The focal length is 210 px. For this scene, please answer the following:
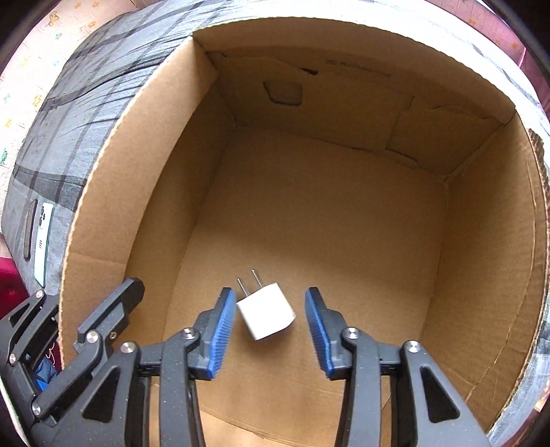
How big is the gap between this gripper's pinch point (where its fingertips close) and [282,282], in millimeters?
26

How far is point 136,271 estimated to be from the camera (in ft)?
0.389

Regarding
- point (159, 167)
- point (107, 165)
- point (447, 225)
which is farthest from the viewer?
point (447, 225)

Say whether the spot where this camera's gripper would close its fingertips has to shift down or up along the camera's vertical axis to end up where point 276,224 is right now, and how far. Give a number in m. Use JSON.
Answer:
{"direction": "up", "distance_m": 0.048}

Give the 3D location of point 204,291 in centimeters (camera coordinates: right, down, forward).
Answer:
(-5.5, 4.3, 16.4)

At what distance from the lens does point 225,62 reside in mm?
106

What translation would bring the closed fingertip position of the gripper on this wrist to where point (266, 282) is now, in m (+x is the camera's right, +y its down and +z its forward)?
(-0.005, -0.004, 0.027)

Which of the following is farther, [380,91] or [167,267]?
[167,267]

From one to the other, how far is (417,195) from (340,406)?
18.9 cm

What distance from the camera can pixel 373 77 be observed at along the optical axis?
0.088 meters

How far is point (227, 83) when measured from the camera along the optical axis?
128mm

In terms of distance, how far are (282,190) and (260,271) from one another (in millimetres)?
65

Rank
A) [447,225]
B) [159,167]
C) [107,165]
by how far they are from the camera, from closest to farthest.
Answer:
[107,165]
[159,167]
[447,225]

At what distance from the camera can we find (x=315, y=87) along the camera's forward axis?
115 mm

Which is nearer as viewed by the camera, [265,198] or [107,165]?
[107,165]

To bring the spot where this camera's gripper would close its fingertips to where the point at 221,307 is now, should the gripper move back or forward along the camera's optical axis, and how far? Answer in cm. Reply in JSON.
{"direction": "back", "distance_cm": 2.9}

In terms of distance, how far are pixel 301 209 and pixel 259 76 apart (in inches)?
4.20

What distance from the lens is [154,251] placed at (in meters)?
0.132

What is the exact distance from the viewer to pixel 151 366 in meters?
0.062

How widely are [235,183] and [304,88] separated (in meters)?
0.095

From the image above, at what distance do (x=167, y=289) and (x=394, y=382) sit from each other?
17.0 cm

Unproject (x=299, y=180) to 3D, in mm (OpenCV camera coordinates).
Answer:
(22, -46, 163)

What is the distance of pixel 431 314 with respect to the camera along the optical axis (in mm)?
121

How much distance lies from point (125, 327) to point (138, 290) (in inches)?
1.02

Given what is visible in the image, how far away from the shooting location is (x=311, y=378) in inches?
5.45

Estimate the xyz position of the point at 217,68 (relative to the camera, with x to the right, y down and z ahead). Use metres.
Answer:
(-0.039, -0.122, 0.112)

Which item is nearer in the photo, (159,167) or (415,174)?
(159,167)
